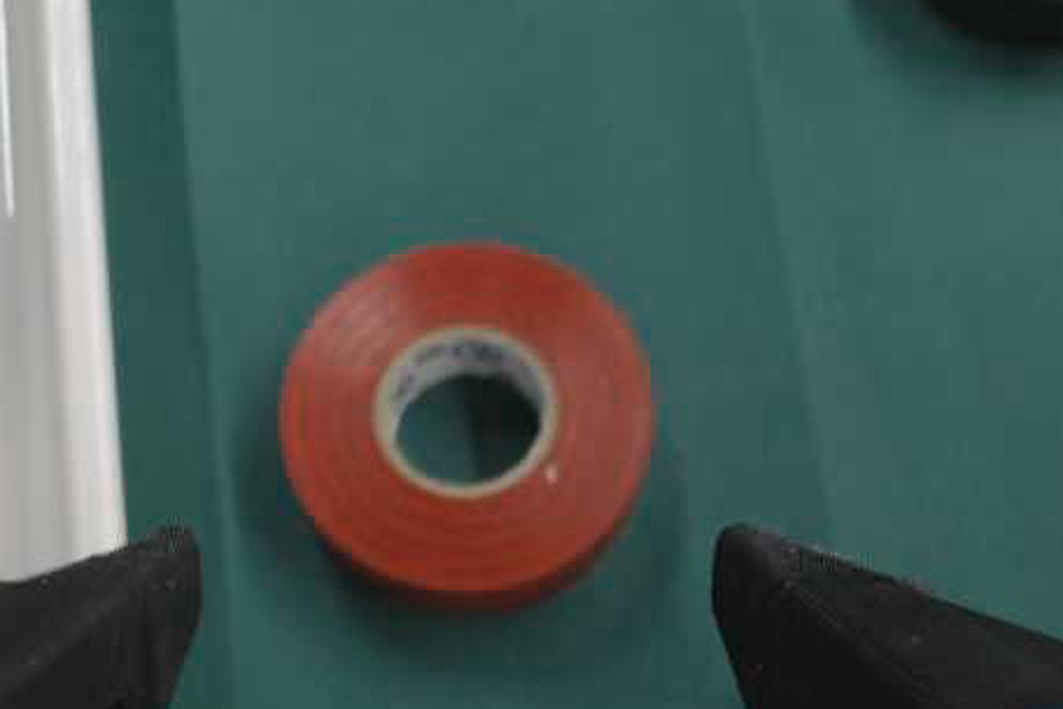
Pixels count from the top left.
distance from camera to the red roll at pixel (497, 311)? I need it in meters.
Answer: roughly 0.300 m
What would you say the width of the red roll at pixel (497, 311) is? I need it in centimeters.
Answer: roughly 7.4 cm
